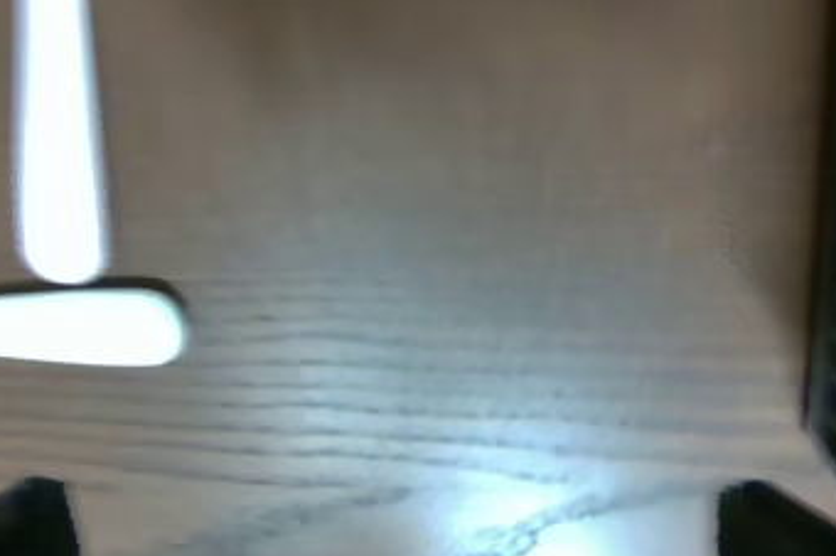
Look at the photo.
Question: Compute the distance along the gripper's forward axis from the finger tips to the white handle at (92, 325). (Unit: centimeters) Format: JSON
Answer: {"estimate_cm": 12.6}

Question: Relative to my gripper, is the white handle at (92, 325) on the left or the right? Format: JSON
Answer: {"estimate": "left"}

